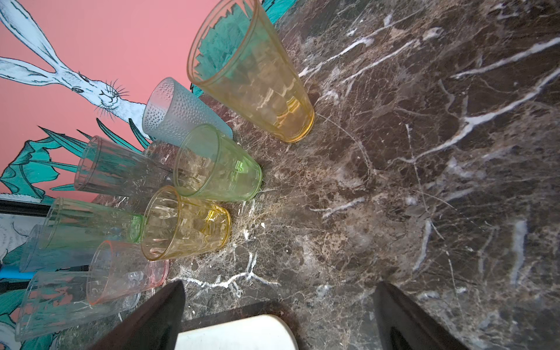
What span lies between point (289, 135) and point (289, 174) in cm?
4.8

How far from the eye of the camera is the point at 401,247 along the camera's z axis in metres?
0.17

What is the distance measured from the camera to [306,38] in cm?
30.6

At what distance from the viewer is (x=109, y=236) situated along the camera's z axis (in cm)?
40.8

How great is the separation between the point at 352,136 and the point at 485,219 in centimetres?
12.9

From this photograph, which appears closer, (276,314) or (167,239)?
(276,314)

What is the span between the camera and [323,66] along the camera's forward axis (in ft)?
0.90

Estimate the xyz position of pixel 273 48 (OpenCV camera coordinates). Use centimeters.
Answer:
(-0.3, -10.1, 15.9)

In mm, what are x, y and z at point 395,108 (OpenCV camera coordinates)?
(124, -72, 207)

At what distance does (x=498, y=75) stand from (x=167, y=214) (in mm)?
381

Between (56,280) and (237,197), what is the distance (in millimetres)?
314

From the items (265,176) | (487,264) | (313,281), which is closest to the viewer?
(487,264)

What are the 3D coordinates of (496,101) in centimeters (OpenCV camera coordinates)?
(18.3, -6.3, 16.4)

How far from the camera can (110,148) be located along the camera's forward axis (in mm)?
309

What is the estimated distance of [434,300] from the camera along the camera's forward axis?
155 millimetres

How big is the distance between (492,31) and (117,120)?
25.66 inches

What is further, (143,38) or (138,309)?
(143,38)

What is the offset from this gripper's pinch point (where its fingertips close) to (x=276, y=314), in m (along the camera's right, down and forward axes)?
(0.000, 0.091, 0.129)

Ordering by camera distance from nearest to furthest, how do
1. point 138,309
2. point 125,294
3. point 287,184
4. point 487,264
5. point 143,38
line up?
point 138,309 < point 487,264 < point 287,184 < point 125,294 < point 143,38

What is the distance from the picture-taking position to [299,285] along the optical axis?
216 millimetres

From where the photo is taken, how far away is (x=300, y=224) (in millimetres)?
234

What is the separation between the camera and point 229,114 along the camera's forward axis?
36.9 cm

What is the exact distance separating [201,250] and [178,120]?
0.16 metres

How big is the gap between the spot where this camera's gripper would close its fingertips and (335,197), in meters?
0.14

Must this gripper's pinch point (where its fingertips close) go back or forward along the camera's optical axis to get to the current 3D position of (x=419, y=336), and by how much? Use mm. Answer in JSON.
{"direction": "back", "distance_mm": 33}

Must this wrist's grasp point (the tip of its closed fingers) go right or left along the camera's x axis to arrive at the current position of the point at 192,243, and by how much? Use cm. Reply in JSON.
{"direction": "left", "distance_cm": 10.1}

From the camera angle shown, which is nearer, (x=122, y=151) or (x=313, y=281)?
(x=313, y=281)
